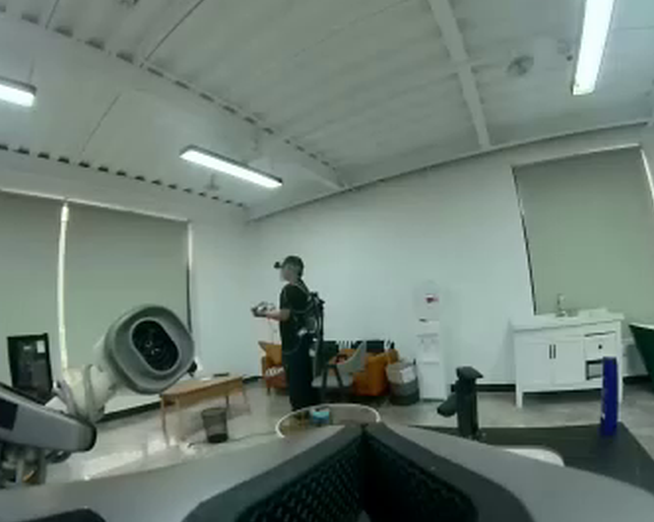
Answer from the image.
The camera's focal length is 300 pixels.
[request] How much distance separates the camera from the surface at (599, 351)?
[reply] 177.1 cm
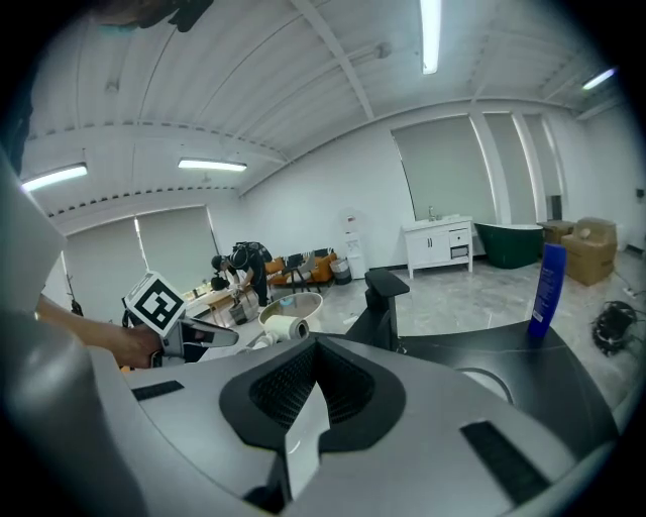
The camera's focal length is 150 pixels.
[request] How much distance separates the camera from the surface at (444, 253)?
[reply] 176.6 cm
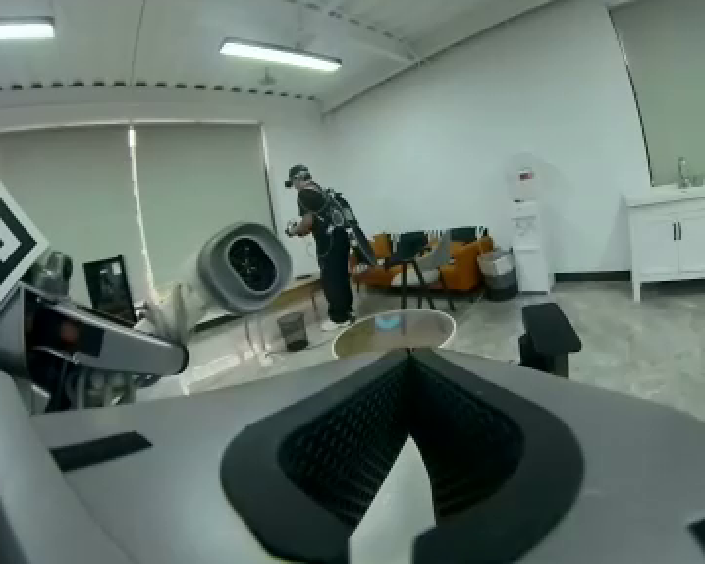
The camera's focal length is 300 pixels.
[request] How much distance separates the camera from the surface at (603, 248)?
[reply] 194.2 cm
